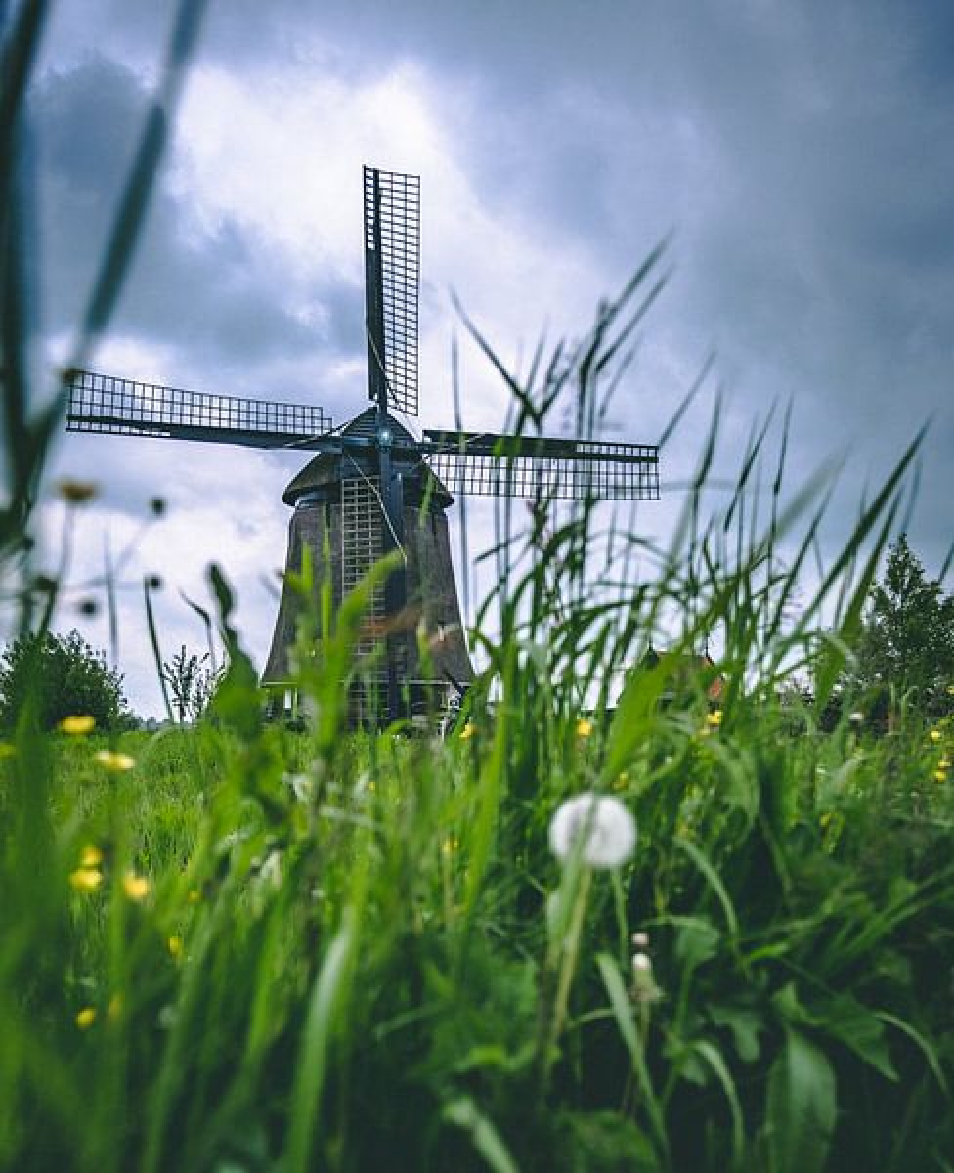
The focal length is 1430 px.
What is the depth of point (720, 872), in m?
1.06
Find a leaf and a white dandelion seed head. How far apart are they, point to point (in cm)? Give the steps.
Leaf: at (319, 1042), depth ≈ 67.6 cm
White dandelion seed head: at (593, 829), depth ≈ 79.6 cm
Gap across the image ≈ 16.0 cm
Depth gap = 79.6 − 67.6 = 12.0 cm
Distance = √(gap across the image² + depth gap²) = √(16.0² + 12.0²) = 20.0 cm
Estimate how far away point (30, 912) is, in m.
0.70
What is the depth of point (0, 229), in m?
0.68
